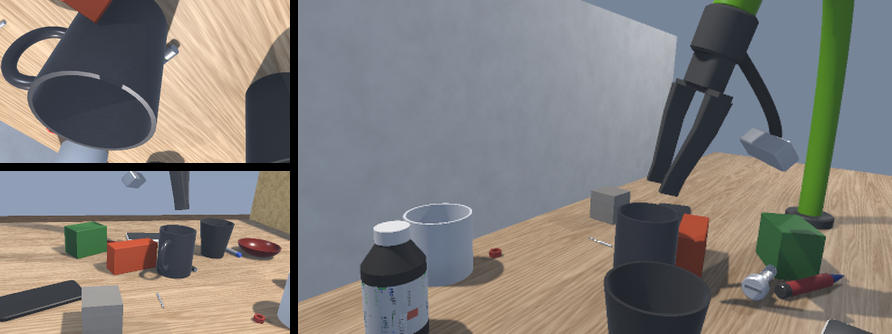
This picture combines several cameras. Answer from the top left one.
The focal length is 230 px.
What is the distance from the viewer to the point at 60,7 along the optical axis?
0.207 metres

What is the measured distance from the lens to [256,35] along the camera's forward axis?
0.201 m

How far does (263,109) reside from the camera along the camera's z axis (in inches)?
8.10

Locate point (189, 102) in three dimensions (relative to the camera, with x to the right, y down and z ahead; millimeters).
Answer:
(52, 25, 276)

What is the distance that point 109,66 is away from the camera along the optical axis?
12.2 centimetres

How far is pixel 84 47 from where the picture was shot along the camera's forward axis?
130mm

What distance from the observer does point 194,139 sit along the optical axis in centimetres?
33.1

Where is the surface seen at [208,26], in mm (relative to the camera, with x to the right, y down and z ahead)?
(54, -47, 201)

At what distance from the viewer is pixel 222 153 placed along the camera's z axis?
0.348m

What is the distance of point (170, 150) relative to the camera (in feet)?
1.190

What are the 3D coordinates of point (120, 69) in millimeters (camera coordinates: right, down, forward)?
(-13, -6, 124)

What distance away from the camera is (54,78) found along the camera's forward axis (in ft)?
0.556
